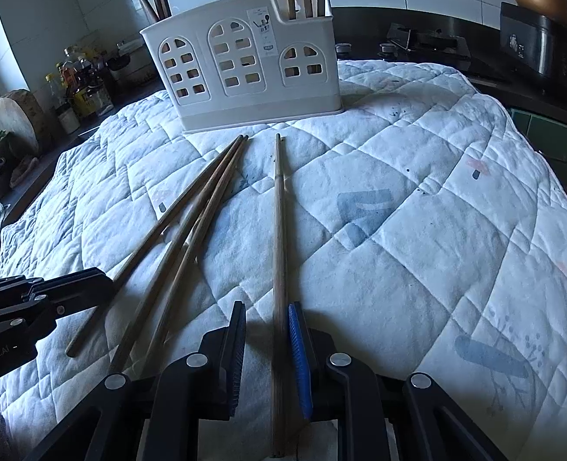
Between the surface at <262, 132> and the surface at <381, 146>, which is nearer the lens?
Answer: surface at <381, 146>
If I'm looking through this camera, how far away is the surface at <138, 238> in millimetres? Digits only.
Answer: 186
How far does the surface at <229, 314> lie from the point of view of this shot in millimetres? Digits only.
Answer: 134
